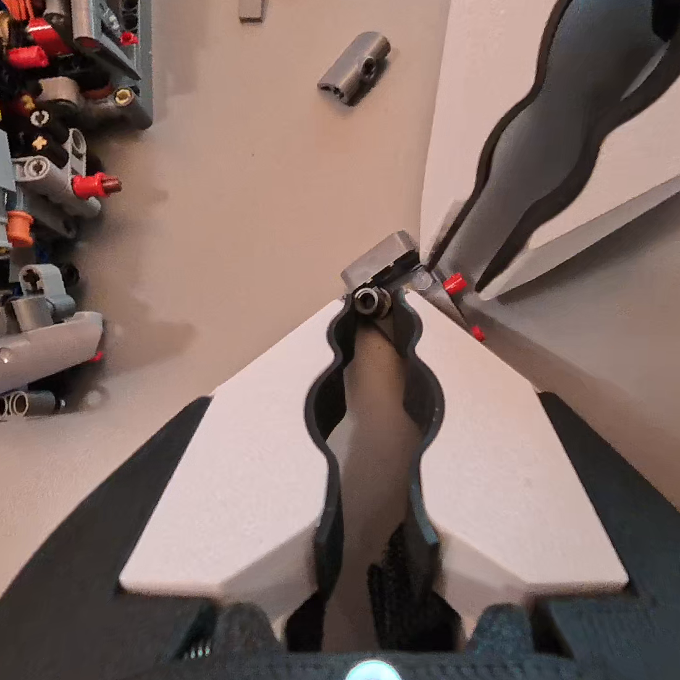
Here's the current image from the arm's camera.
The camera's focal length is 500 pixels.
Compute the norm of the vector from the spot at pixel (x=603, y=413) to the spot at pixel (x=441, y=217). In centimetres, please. 8 centimetres
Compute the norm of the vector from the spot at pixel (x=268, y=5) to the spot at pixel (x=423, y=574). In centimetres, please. 19 centimetres
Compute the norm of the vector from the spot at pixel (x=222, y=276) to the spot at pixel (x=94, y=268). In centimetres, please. 4 centimetres
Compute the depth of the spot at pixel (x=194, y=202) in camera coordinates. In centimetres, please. 17 centimetres
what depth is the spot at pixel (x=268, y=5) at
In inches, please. 7 inches
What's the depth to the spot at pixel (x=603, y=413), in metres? 0.14 metres
